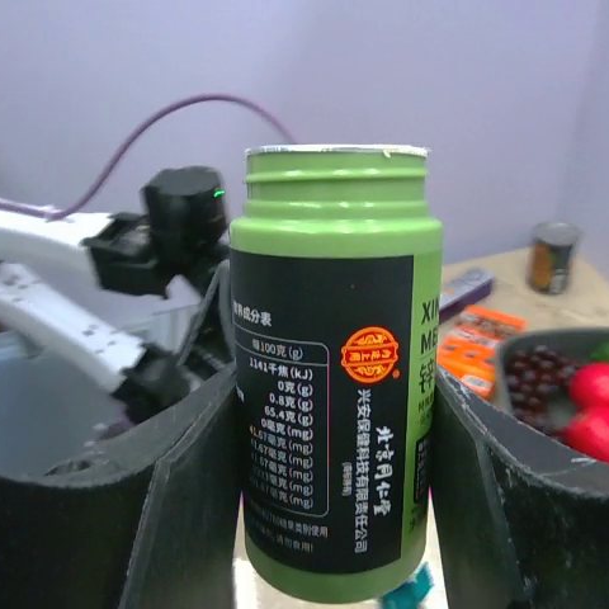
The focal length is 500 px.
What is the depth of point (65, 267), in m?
0.504
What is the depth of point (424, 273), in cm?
10.3
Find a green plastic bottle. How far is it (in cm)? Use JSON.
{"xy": [336, 240], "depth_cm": 9.4}
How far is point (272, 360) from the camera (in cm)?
10.3
